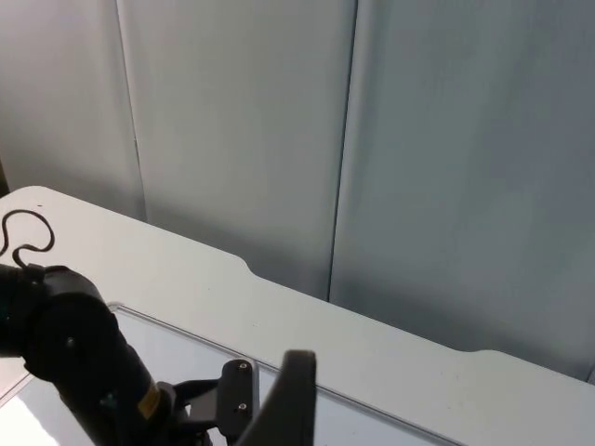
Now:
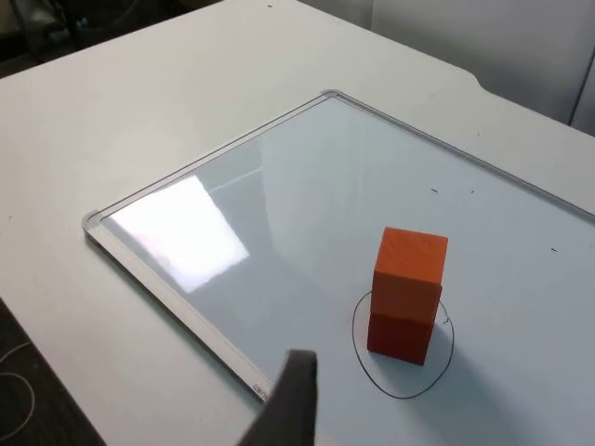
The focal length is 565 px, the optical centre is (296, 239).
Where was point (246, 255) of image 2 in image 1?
out of view
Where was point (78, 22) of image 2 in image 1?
out of view
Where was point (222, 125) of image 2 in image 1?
out of view
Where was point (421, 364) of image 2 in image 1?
out of view
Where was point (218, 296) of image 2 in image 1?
out of view
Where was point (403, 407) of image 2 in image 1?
out of view
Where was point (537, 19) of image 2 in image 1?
[286, 215]
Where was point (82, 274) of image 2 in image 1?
out of view
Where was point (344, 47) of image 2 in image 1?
[122, 246]
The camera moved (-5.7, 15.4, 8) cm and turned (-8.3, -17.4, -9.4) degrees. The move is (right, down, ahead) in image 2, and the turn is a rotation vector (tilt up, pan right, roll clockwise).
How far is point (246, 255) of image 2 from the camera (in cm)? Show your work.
Same point in image 1: out of view, so can't triangulate
Depth by eye ≈ 56.9 cm
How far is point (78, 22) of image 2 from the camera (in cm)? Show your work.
Same point in image 1: out of view, so can't triangulate
Depth by eye ≈ 243.2 cm
